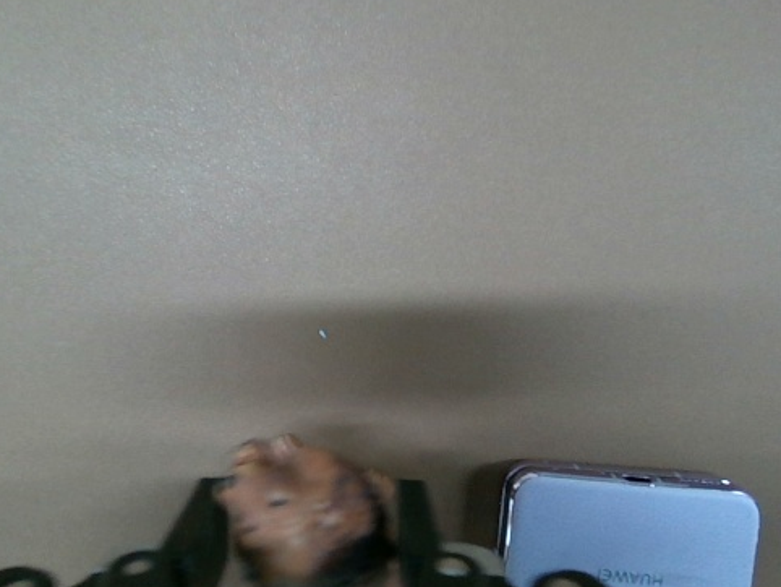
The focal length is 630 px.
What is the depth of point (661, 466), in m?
0.201
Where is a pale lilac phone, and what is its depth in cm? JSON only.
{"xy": [627, 565], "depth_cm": 19.4}
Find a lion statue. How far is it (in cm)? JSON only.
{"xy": [298, 522], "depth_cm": 13.7}
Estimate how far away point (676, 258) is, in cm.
19.6
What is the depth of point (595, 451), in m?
0.200
